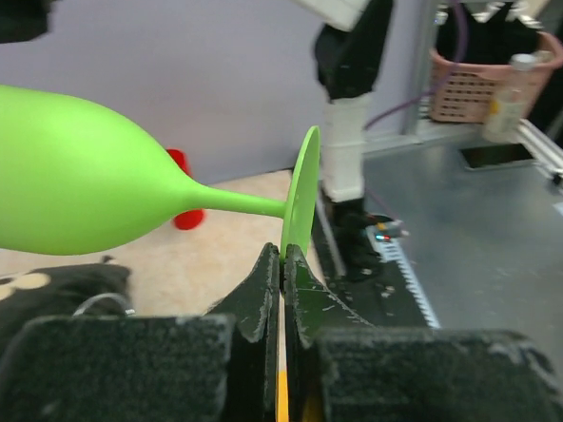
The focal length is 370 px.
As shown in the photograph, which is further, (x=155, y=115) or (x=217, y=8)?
(x=155, y=115)

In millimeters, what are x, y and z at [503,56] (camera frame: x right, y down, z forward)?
(522, -363, 860)

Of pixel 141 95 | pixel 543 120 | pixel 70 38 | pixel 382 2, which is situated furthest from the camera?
pixel 543 120

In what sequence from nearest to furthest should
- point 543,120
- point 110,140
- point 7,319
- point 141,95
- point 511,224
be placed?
point 110,140, point 7,319, point 511,224, point 141,95, point 543,120

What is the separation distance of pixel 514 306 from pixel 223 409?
2.336ft

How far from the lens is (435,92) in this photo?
2.993 feet

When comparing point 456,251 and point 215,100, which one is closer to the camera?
point 456,251

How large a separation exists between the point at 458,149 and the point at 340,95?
0.56 m

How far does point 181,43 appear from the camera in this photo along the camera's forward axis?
0.72m

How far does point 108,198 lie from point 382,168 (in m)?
0.80

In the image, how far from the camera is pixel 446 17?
33.18 inches

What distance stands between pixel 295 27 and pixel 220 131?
0.28 metres

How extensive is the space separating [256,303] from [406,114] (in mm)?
942

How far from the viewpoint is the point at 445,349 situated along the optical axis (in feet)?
0.11

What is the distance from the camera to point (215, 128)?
34.09 inches

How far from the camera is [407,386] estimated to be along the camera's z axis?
0.03 metres

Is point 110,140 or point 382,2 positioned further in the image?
point 382,2

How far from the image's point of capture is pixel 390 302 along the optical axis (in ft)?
2.11

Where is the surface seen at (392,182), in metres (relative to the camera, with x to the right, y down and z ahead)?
(0.254, -0.066, 0.850)

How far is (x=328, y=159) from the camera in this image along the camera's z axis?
1.858ft

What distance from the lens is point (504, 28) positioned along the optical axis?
0.88 m

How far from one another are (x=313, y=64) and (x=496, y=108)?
1.449ft

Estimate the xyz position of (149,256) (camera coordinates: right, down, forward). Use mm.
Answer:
(-275, 94, 776)
